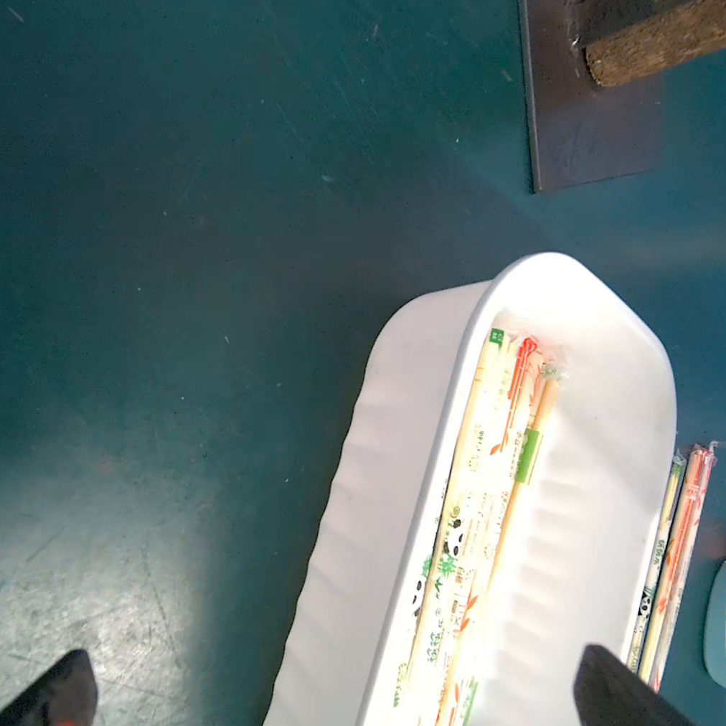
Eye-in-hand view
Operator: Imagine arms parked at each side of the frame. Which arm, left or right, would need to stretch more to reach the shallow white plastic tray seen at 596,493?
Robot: left
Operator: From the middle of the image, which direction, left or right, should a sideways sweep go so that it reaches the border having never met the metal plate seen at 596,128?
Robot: left
